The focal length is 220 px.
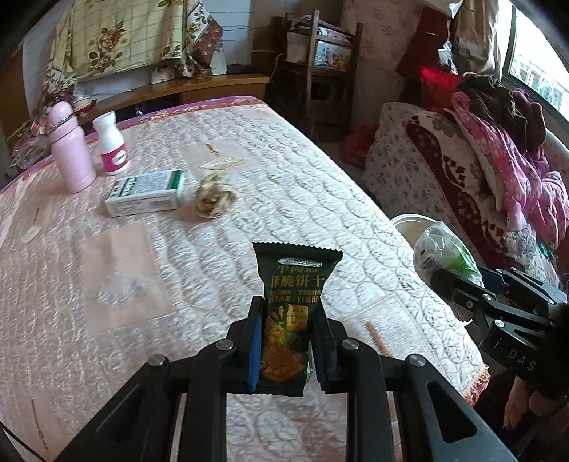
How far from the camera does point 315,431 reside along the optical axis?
0.115 m

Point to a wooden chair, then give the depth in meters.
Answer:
[320, 69], 1.100 meters

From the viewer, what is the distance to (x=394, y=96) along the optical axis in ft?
4.155

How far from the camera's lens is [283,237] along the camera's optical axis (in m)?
0.241

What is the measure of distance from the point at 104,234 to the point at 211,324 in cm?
18.8

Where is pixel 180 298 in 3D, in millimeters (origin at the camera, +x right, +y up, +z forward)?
(-94, -60, 179)

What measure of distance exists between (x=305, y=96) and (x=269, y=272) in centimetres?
135.2

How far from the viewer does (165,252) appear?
0.211 metres

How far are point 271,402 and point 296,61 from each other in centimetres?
158.1

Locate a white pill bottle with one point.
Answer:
(113, 145)

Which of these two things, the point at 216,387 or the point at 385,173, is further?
the point at 385,173

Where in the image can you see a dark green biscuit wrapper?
(295, 283)

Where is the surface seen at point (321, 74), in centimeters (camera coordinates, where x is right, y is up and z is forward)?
(23.0, 97.9, 113.0)

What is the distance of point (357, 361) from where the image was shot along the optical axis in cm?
6.4

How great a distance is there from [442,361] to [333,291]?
14.4 centimetres

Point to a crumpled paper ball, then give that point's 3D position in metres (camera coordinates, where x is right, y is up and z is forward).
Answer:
(213, 201), at (-0.074, 0.031, 0.223)

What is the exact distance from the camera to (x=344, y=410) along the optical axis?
127mm

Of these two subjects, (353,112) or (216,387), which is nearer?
(216,387)

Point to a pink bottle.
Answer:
(69, 149)

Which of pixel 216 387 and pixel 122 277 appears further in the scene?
pixel 122 277

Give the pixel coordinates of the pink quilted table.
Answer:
[102,269]

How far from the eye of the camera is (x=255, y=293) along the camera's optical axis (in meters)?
0.193

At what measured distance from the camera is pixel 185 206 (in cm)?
25.8
